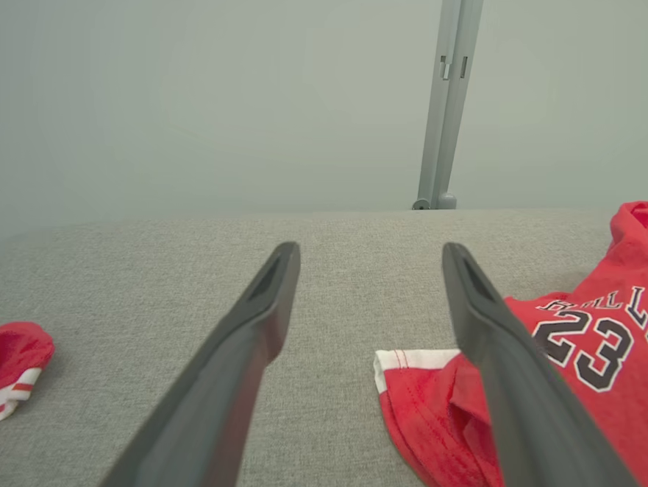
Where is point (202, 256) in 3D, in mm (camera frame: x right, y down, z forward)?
(-103, 11, 320)

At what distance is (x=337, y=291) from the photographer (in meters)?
0.27

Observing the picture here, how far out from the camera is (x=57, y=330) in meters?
0.25

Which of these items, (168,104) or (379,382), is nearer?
(379,382)

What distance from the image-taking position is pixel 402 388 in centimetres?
19.1

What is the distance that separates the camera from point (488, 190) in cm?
70.8

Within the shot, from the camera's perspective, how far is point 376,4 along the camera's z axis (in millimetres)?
528

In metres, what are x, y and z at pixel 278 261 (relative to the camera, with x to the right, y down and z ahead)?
(-0.012, 0.005, 0.097)

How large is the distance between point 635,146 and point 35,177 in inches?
44.92

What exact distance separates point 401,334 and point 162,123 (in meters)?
0.56

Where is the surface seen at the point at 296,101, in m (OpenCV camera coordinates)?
(-0.045, -0.238, 0.602)

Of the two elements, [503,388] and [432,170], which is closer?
[503,388]

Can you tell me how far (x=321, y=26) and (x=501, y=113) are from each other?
0.35 meters

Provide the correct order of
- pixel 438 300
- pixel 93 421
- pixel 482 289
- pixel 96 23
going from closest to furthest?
pixel 482 289 < pixel 93 421 < pixel 438 300 < pixel 96 23

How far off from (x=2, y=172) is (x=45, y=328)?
1.878ft

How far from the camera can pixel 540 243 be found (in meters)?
0.33

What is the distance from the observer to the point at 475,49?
22.45 inches

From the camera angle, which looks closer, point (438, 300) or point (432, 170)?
point (438, 300)

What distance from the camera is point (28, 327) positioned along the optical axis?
22.1cm

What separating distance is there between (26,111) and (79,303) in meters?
0.51

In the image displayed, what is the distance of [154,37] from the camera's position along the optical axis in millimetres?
549

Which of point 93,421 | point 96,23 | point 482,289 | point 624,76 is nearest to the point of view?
point 482,289

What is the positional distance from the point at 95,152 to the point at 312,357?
2.000ft
